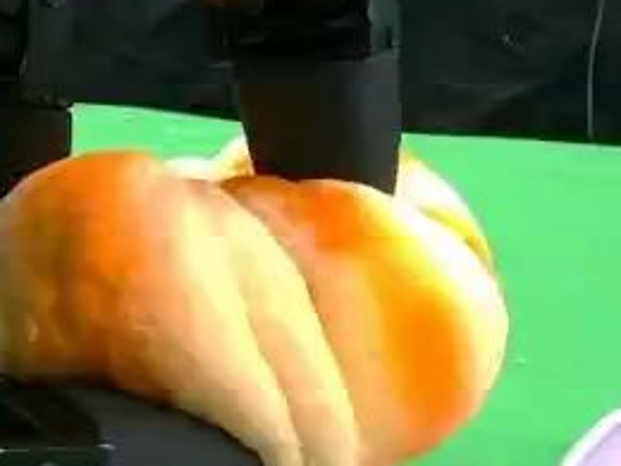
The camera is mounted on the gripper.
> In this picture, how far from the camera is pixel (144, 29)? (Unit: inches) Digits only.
30.8
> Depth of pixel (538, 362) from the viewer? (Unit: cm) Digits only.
28.8
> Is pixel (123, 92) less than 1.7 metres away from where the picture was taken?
yes
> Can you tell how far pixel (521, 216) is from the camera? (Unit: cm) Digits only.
38.7
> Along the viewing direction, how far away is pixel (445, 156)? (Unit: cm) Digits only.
44.7
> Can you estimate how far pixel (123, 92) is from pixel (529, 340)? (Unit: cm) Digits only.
57.9
